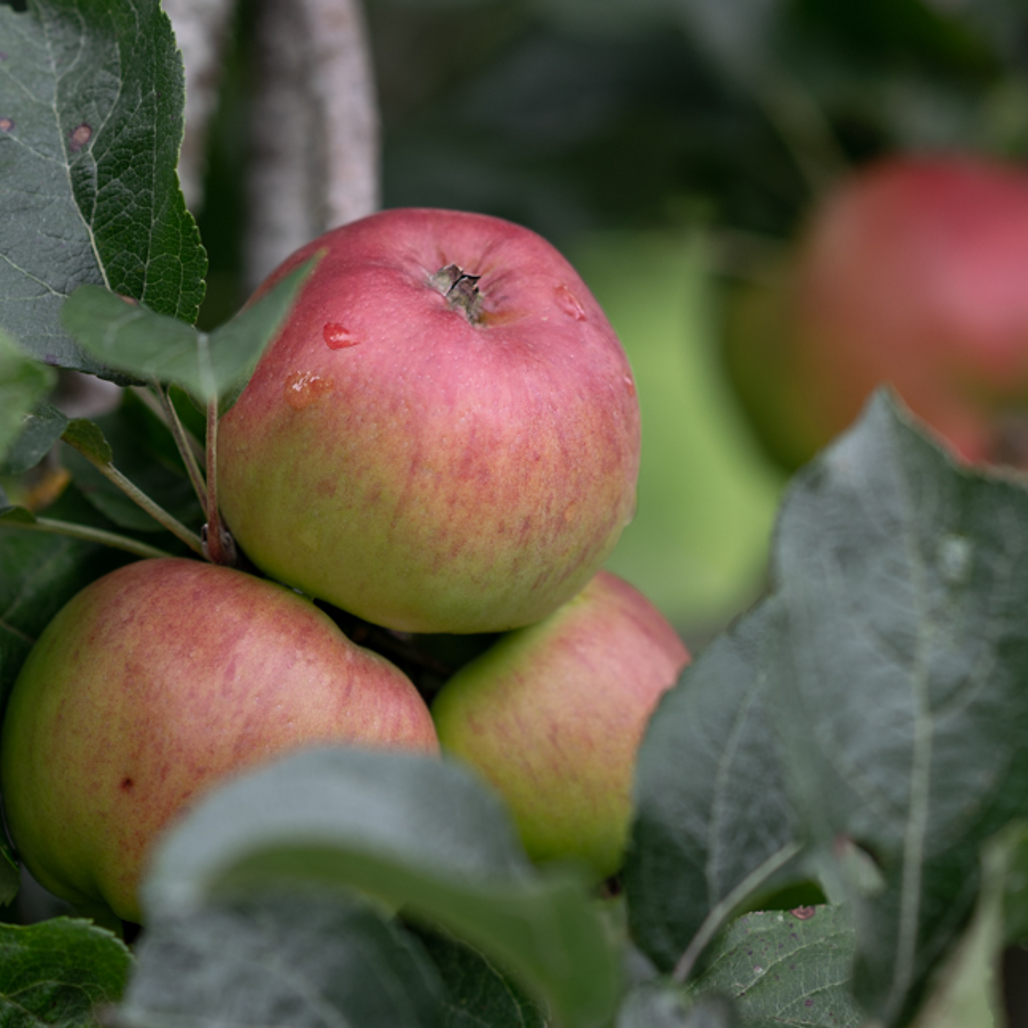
the ripe apple located at <172, 713> depth (from camera) (m) = 0.41
camera depth of the apple leaf located at <936, 680> (m) = 0.38
pixel <554, 452> distance from viewpoint (m) = 0.43
pixel <31, 1027> depth (m) = 0.40
